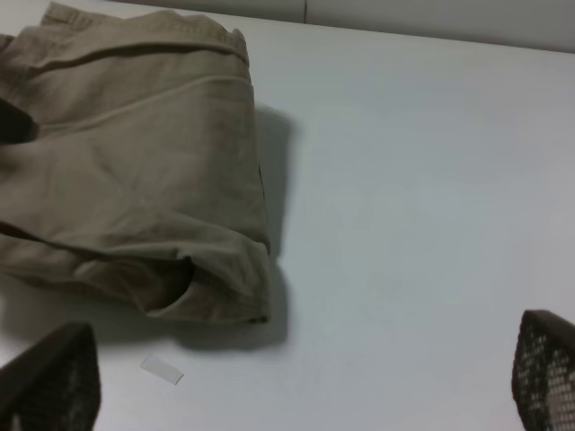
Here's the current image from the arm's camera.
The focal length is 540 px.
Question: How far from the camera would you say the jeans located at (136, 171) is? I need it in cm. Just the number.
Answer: 38.6

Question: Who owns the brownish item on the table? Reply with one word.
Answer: Unknown

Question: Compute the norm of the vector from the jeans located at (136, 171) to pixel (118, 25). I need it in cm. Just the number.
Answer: 15.3

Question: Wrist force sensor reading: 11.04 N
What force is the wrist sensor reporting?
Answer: The wrist sensor is reporting 11.04 N.

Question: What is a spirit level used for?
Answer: A spirit level is used to check whether a surface is perfectly horizontal or vertical.

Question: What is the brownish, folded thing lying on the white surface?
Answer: It is a folded piece of brown fabric that looks like a garment.

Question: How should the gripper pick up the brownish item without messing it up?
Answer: Grip all layers together, lift slowly

